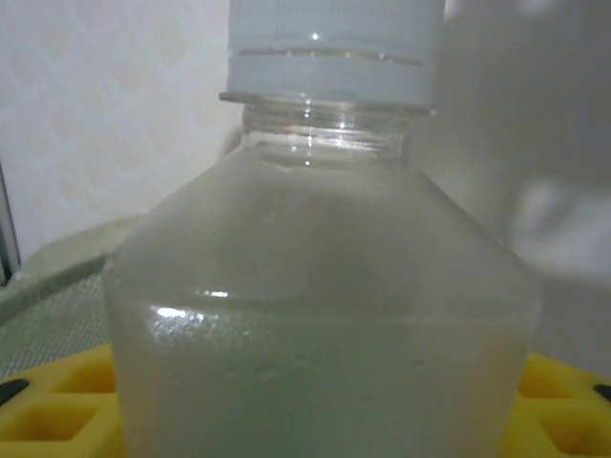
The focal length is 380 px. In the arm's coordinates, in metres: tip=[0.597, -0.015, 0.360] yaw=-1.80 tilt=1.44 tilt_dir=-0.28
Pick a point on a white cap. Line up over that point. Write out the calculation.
White cap: at (332, 57)
Spot straight below the gripper: (307, 343)
Gap right in the picture ≈ -0.017 m, ignoring height (the point only appears right of the landing spot because of the viewpoint)
Gap up in the picture ≈ 0.020 m
Picture right, in the arm's axes = (cos(yaw), sin(yaw)) = (cos(-1.80), sin(-1.80)) = (-0.227, -0.974)
Picture up, in the arm's axes = (-sin(yaw), cos(yaw)) = (0.974, -0.227)
Move = gap right * picture right + gap up * picture up = -0.017 * (-0.227, -0.974) + 0.020 * (0.974, -0.227) = (0.023, 0.012) m
Target = tip + move = (0.597, -0.015) + (0.023, 0.012) = (0.620, -0.003) m
Length of the move = sqrt(0.023^2 + 0.012^2) = 0.026 m
Lined up before moving (within 0.02 m)? 0.026 >= 0.02, so no
